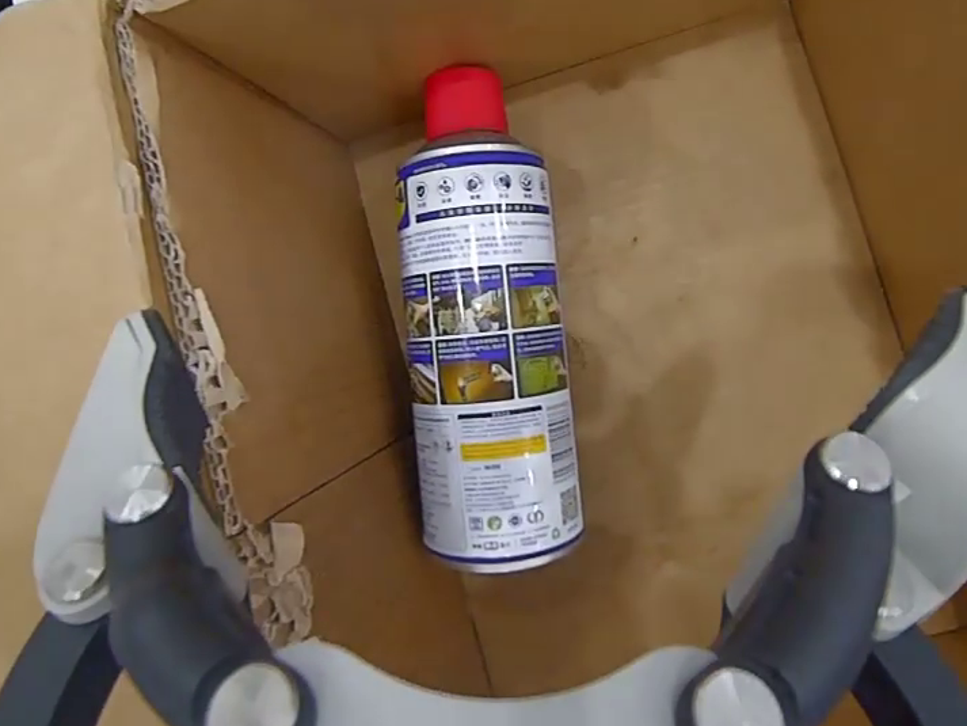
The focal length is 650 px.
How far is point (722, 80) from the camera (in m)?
0.291
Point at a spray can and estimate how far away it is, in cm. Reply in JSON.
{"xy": [483, 327], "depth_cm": 23.8}
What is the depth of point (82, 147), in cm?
16.2
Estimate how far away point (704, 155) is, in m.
0.292
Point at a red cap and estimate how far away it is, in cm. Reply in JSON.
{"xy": [465, 99], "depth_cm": 26.2}
